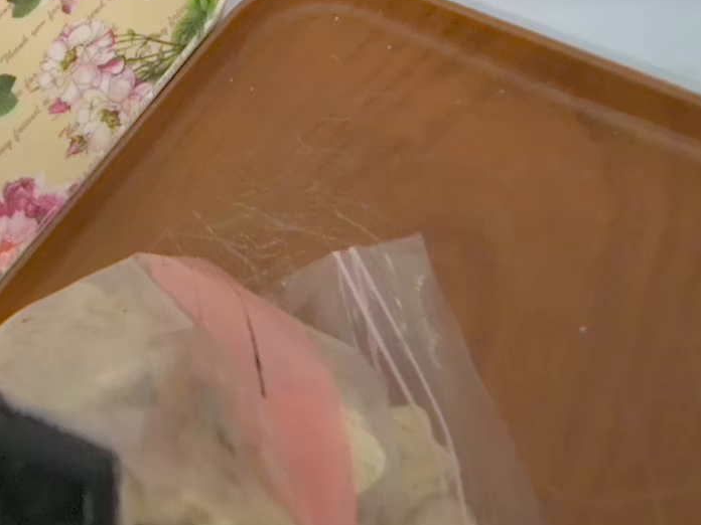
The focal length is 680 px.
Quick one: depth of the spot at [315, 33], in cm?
24.6 cm
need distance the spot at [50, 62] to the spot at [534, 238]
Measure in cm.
19.0 cm
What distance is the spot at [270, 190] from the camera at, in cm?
22.4 cm
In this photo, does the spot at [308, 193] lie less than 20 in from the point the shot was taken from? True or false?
True
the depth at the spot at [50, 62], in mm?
258 mm
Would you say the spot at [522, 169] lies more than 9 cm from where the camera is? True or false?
True
